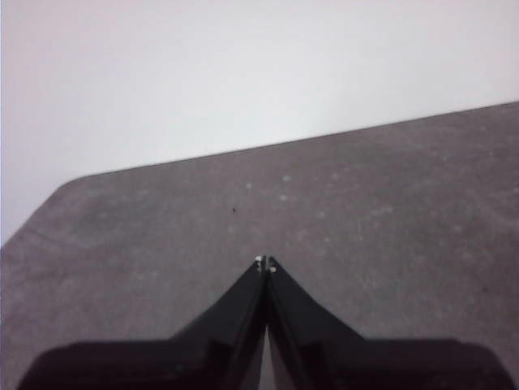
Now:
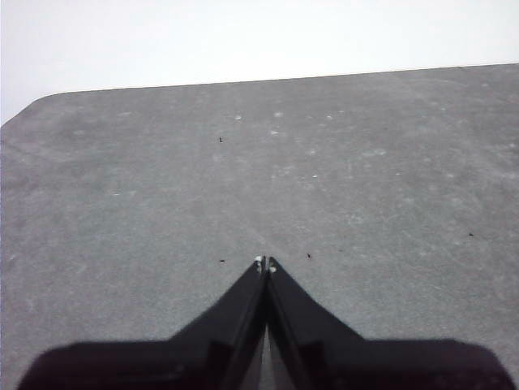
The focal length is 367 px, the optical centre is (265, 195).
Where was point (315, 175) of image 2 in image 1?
[326, 240]
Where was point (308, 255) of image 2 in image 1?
hidden
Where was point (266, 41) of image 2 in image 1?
[269, 110]
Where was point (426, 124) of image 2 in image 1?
[430, 176]
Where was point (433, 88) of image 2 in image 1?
[433, 137]
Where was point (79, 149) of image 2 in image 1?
[103, 233]
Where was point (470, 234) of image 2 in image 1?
[484, 290]
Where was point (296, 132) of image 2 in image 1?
[305, 195]
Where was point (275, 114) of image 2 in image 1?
[283, 179]
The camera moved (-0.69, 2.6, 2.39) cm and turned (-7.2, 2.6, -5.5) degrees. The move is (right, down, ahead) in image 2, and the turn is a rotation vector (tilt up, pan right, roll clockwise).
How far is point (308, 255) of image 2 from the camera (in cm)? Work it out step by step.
Same point in image 1: hidden, so can't triangulate
Depth by eye: about 31.4 cm
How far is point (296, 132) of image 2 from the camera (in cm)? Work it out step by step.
Same point in image 1: (305, 195)
Lens distortion: small
With the camera's turn undone = (305, 195) rotated by (7.2, -2.6, 5.5) degrees = (290, 152)
Shift in y = 152 - 132 = 20 px
Pixels from centre = 152 - 195 = -43 px
Depth = (focal length * move down - pixels from centre * move ahead) / shift = (367 * 2.6 - (-43) * 2.39) / 20 = (954.2 - (-102.77)) / 20 = 1056.97 / 20 = 52.8 cm
